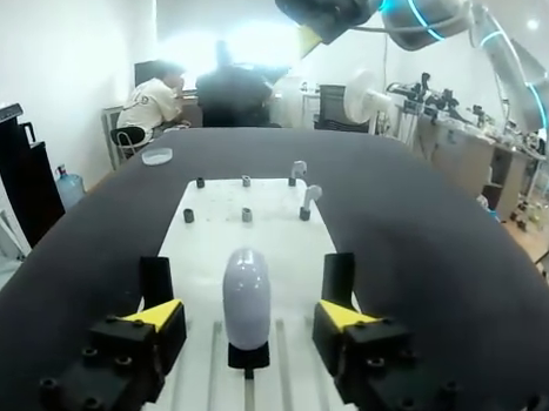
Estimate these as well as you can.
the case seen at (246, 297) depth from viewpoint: 105 mm
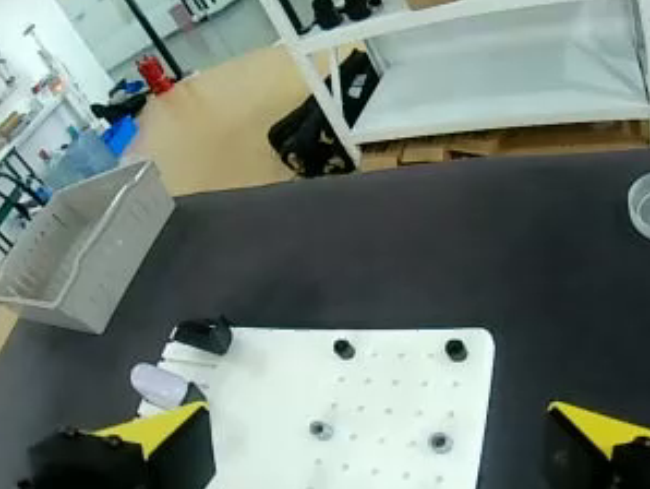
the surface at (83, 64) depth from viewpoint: 4310 mm
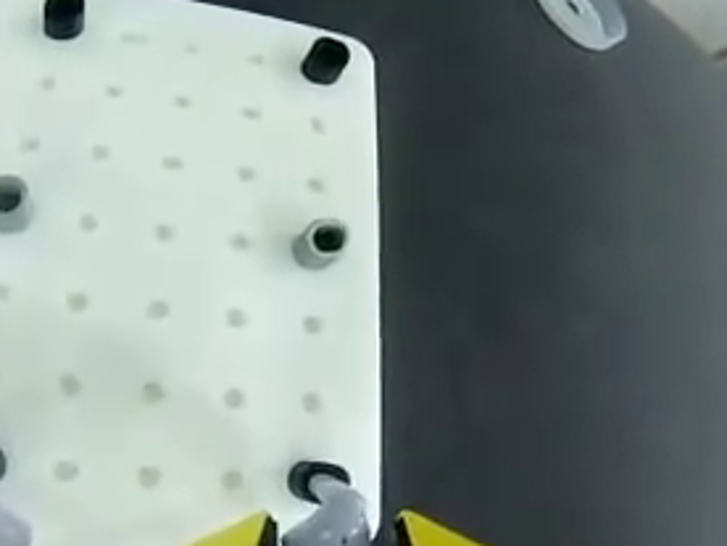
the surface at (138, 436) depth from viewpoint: 117 mm
